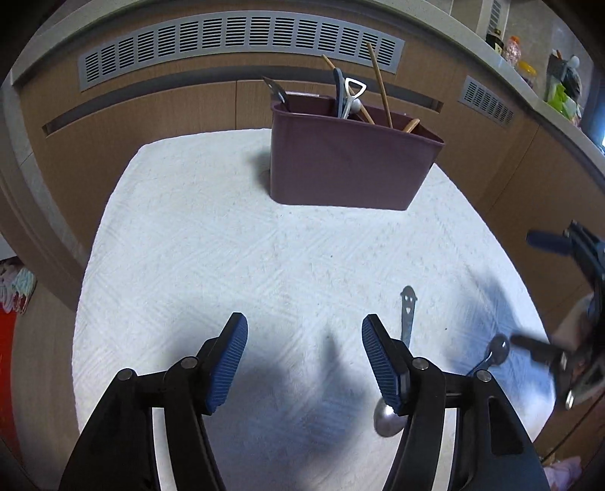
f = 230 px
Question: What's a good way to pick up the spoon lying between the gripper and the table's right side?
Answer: Grip it gently by the handle.

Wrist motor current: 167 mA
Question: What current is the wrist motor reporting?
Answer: The wrist motor is reporting 167 mA.

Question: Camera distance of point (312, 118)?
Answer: 0.170m

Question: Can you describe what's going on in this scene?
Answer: Black gripper fingers with blue-grey pads reach over a table with a white covering, where a couple of metal spoons are lying. A dark maroon bin holding various utensils stands at the far side. Behind it are wood-toned cabinets with slatted vents, and a counter with some items on it at the right.

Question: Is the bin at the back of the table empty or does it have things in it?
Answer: It has utensils in it.

